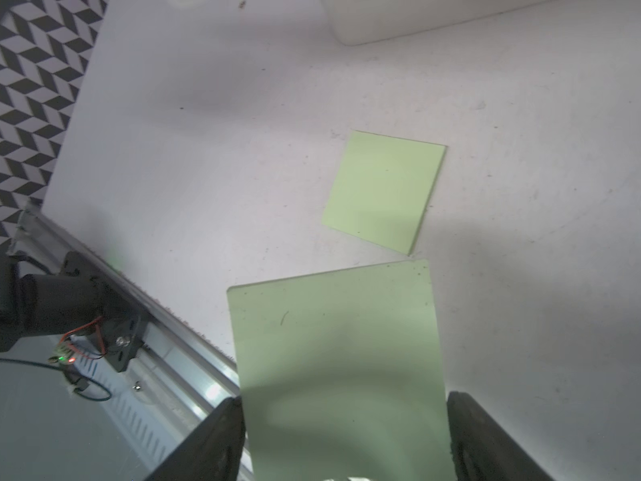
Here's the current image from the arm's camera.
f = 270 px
What depth would a depth sensor at the camera report for point (404, 407)?
=> 91 millimeters.
distance from camera to point (535, 271)?
=> 159 millimeters.
Give me the direct distance from point (245, 184) to the green sticky note seen at (336, 324).
=> 200 millimeters.
